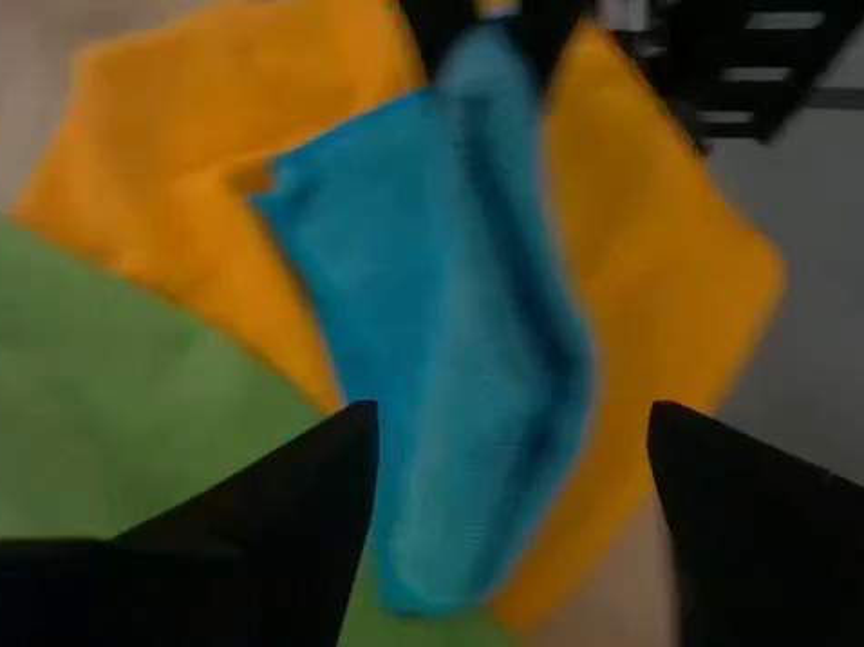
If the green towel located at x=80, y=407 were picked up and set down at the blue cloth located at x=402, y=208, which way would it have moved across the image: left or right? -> right
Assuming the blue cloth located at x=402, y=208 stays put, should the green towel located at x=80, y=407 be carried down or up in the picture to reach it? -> up
